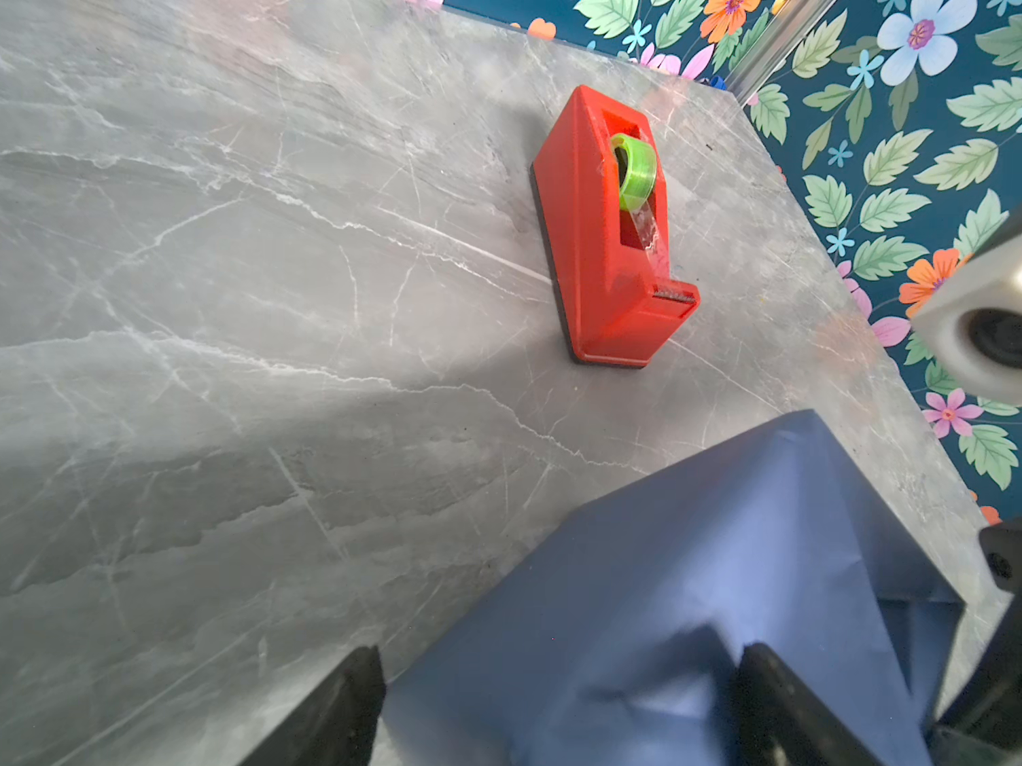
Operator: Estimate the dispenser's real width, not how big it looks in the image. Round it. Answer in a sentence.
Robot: The estimated width of the dispenser is 8 cm.
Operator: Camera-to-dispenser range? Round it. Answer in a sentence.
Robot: The estimated depth of the dispenser from the camera is 26 cm.
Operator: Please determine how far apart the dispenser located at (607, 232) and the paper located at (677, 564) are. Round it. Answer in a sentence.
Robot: Measured point to point, the dispenser and the paper are 21 cm apart.
